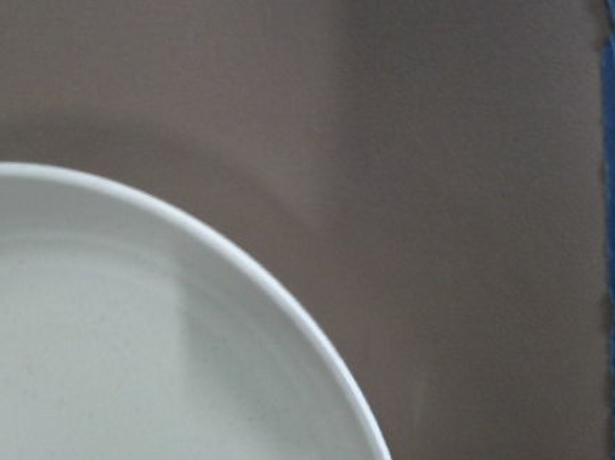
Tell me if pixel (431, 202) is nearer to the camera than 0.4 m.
yes
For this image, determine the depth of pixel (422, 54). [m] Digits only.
0.161
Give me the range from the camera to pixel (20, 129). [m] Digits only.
0.188
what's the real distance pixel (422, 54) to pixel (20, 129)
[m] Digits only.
0.114
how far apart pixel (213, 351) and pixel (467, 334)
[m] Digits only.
0.066
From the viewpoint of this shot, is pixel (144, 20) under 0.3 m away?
yes
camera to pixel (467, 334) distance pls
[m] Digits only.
0.165
